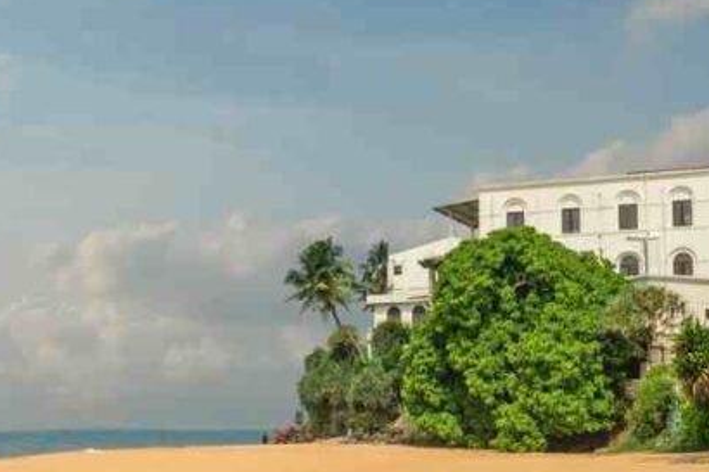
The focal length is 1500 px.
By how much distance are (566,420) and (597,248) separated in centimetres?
2997

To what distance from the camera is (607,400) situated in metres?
49.9

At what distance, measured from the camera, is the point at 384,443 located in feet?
193

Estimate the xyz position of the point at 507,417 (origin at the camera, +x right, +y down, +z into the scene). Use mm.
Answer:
(5093, 6000, 50178)

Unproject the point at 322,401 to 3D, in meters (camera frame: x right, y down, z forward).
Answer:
(-1.45, 7.67, 70.65)

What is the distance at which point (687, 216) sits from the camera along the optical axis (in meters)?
76.4

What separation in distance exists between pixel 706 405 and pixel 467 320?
1378 cm

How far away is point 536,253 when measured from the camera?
5192 centimetres

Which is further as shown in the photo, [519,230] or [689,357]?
[519,230]

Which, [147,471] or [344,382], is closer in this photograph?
[147,471]

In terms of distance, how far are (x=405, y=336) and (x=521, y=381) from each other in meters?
14.7

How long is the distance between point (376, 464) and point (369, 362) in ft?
81.2

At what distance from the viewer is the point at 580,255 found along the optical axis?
55.7m

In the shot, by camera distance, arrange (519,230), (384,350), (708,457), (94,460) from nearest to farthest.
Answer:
(708,457) < (94,460) < (519,230) < (384,350)

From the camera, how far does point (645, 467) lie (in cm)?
3471

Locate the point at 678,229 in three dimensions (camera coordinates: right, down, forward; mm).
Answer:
(16632, -344, 76496)

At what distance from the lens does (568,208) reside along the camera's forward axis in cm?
7923

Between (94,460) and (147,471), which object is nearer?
(147,471)

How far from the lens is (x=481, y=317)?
172 ft

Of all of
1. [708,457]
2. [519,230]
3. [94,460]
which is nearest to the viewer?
[708,457]

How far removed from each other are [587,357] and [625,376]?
5.89 ft

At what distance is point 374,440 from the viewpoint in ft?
202

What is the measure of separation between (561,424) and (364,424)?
52.5ft
